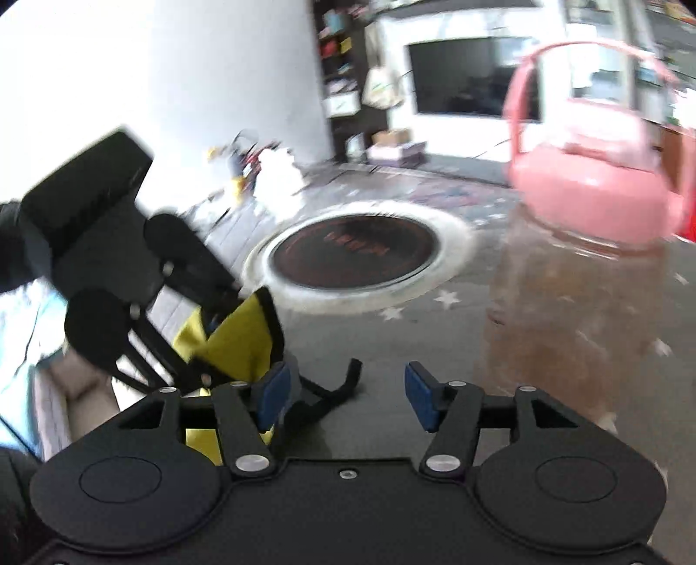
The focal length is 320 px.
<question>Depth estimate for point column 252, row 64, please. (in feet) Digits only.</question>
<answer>6.3</answer>
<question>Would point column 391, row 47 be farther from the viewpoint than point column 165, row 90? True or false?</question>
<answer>True.</answer>
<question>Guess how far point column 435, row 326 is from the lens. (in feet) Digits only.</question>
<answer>0.9</answer>
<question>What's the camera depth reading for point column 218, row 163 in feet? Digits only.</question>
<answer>6.8</answer>
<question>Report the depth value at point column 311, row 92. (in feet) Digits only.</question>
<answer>7.9</answer>
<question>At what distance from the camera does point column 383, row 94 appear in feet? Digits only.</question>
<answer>7.7</answer>
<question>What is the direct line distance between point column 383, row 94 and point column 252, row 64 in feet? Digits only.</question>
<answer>3.6</answer>
